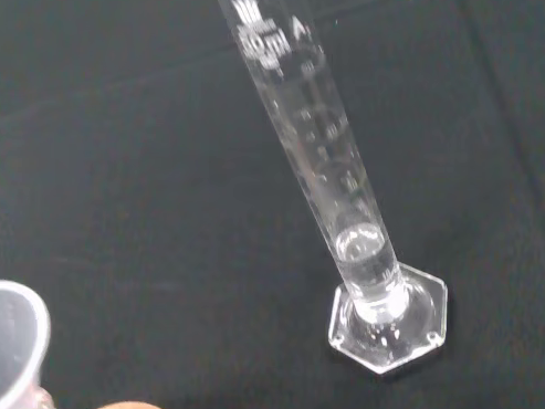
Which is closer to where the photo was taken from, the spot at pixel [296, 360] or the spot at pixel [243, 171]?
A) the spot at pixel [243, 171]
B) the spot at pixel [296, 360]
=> B
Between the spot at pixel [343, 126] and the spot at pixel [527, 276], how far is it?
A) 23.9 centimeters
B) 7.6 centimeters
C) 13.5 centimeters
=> C
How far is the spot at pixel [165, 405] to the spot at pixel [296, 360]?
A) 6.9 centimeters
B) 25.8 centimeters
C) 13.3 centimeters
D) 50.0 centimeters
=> A
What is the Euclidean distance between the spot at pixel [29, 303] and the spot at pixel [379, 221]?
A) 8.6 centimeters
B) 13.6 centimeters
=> B
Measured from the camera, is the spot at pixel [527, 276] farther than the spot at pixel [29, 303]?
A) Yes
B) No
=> A
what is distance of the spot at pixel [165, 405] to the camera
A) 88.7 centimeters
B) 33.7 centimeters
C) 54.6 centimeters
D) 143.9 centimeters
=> B
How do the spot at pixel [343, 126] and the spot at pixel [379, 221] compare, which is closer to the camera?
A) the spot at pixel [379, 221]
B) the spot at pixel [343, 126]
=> B
